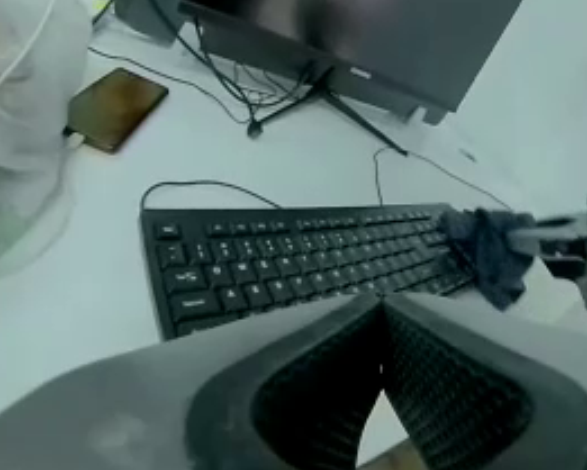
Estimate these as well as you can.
Of the keyboard @ (289, 259) and the point at (315, 30), the camera is farther from the point at (315, 30).
Given the point at (448, 66) and the point at (277, 293), the farther one from the lens is the point at (448, 66).
The camera depth at the point at (381, 203) is 18.3 inches.
Of the point at (401, 50) and the point at (118, 48), the one farther from the camera is the point at (401, 50).
